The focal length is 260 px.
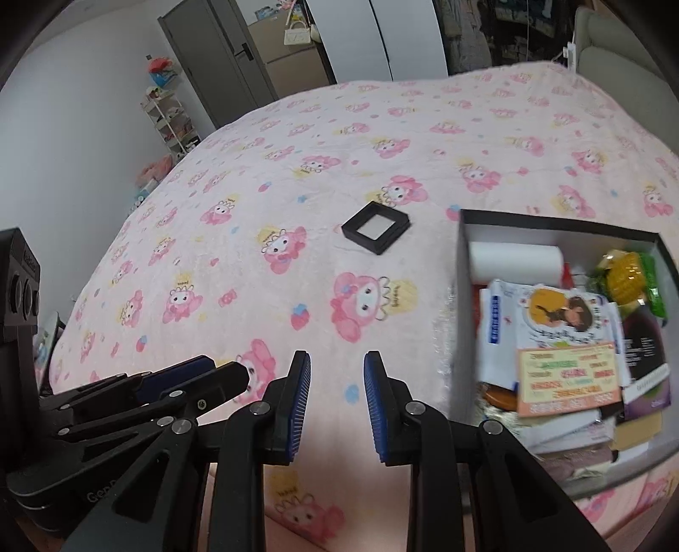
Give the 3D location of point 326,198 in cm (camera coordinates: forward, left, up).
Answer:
(42.1, 1.6, 15.5)

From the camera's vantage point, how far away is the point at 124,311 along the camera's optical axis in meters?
0.411

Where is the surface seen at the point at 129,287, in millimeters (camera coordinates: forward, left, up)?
(455, 466, 6)

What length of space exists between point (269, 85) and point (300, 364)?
2659mm

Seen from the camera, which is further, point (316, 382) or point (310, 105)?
point (310, 105)

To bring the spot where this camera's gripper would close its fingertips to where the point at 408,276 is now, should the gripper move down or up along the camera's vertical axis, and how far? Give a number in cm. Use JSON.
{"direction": "up", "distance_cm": 5.3}

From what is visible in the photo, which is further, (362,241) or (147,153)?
(147,153)

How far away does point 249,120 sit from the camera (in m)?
0.958

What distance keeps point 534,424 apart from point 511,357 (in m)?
0.063

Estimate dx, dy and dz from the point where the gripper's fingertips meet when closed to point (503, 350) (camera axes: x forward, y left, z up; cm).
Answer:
(3.9, -12.7, -1.0)

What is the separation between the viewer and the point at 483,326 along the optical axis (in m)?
0.190

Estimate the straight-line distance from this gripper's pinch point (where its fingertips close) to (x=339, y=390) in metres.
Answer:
0.133

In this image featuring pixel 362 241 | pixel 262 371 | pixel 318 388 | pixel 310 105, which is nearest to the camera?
pixel 318 388

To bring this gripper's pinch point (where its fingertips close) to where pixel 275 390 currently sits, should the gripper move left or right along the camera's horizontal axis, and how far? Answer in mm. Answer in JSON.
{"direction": "left", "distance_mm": 24}

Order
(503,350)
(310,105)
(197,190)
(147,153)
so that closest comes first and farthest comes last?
(503,350) → (197,190) → (310,105) → (147,153)

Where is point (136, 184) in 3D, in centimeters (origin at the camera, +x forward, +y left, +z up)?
(160.4, 168.7, 89.5)

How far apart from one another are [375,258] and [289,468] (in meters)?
0.265

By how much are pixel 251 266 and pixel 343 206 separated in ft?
0.559

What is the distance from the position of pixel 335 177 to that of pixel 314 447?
42.8cm

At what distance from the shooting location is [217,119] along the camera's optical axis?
219.6 cm

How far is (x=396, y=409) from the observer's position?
82 mm

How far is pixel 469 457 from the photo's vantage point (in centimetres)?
6.2

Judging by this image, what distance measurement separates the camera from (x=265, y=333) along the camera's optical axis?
0.310 meters

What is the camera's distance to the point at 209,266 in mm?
409

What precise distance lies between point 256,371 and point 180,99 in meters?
2.870

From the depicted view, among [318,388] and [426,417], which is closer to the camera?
[426,417]

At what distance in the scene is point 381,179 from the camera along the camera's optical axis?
0.417 meters
